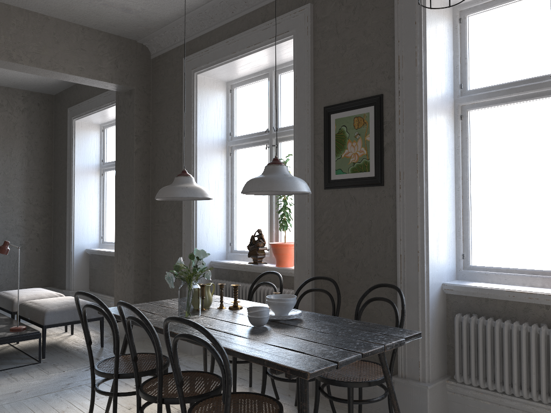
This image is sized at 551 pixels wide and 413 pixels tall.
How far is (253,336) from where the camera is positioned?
7.87ft

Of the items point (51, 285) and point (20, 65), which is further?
point (51, 285)

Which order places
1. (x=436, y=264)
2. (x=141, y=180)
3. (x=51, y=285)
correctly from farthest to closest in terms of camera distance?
1. (x=51, y=285)
2. (x=141, y=180)
3. (x=436, y=264)

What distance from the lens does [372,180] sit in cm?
323

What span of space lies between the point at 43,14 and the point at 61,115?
2.99m

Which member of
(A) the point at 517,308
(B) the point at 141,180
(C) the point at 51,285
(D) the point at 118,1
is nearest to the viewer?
(A) the point at 517,308

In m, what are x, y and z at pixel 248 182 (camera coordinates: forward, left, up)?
(2.47, 0.24, 0.12)

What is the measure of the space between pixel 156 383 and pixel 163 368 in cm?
29

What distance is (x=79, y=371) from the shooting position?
13.7ft

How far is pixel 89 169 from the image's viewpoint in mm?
7029

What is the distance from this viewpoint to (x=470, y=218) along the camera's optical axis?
10.4ft

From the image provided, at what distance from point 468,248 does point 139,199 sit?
11.7 feet

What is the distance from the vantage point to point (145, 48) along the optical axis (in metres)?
5.34

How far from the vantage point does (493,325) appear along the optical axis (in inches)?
110

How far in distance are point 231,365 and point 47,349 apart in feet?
6.65

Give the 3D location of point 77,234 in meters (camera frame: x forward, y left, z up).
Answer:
(6.88, 3.15, -0.40)

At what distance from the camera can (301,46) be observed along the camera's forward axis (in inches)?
146

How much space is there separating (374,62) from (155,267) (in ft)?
10.9

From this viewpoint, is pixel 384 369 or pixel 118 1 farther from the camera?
pixel 118 1

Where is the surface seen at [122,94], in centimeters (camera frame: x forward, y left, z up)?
(545, 198, 128)

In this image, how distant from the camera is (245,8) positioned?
4.23 m

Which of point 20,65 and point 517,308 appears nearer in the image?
point 517,308

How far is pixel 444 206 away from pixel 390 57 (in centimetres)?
105
